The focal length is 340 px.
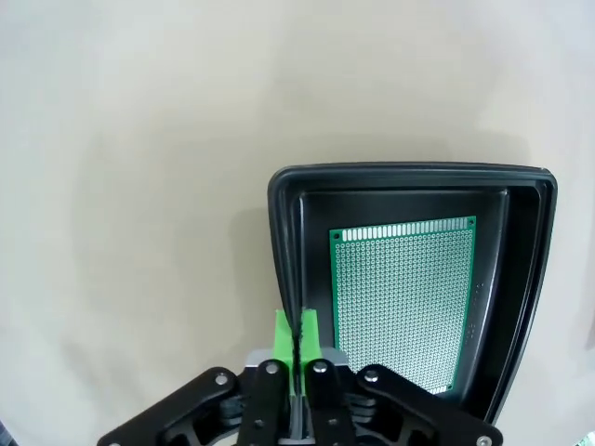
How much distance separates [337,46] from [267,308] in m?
0.132

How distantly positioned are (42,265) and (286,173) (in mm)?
156

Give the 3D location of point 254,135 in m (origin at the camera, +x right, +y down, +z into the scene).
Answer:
(-0.020, -0.041, 0.146)

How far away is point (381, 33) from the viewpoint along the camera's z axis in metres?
0.136

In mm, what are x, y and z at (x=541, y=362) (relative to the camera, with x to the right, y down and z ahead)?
(192, 107, 199)

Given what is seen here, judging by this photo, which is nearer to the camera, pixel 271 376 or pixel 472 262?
pixel 271 376

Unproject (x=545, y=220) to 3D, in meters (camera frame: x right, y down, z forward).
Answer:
(0.115, -0.003, 0.126)

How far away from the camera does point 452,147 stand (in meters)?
0.152

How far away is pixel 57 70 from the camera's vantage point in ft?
0.420

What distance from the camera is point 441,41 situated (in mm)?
138

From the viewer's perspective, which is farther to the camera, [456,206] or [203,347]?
[203,347]

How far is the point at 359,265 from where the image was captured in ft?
0.493

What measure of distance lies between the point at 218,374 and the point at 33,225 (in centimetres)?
14.1

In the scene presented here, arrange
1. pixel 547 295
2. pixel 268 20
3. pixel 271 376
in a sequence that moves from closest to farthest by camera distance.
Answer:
pixel 271 376 < pixel 268 20 < pixel 547 295

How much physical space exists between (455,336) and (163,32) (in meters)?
0.217

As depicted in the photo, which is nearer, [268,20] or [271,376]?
[271,376]

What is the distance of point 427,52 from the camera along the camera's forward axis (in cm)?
13.9

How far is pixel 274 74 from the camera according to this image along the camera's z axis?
13.9cm

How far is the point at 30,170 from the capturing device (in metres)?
0.140

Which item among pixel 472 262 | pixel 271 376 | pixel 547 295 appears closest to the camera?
pixel 271 376

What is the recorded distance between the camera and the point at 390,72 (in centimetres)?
14.1

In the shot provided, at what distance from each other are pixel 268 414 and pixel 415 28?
0.171 metres

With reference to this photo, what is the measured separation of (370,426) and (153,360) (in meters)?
0.134
